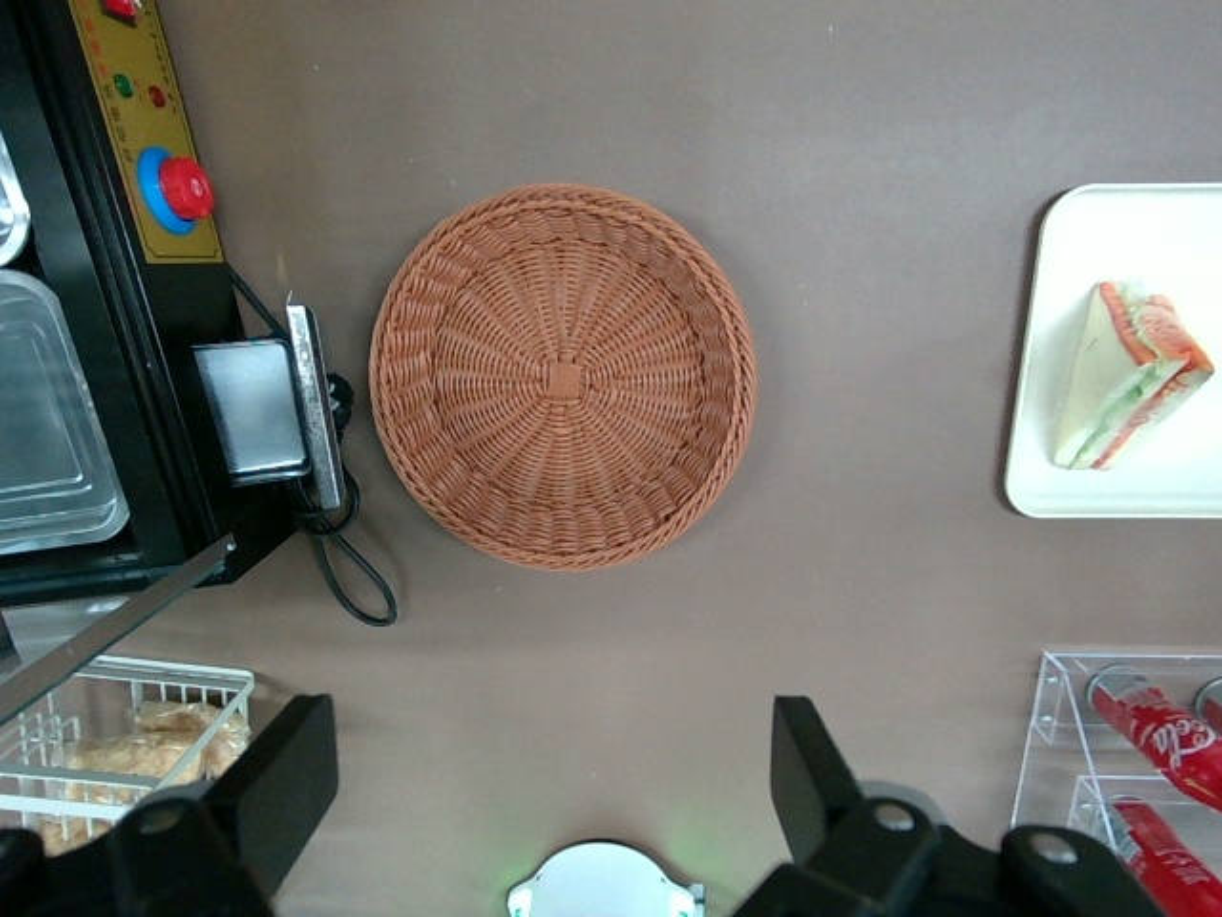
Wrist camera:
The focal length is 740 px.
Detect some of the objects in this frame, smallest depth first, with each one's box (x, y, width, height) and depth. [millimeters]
black machine: [0, 0, 294, 606]; 451 mm
sandwich: [1054, 283, 158, 187]; 501 mm
clear plastic container: [0, 269, 128, 285]; 549 mm
white rectangular plate: [1006, 183, 216, 335]; 567 mm
red soda can: [1086, 665, 136, 145]; 572 mm
red soda can: [1106, 797, 116, 120]; 575 mm
round wicker basket: [370, 185, 386, 384]; 593 mm
bagged bread: [40, 732, 162, 124]; 664 mm
bagged bread: [134, 701, 116, 78]; 692 mm
clear plastic container: [1012, 651, 210, 224]; 696 mm

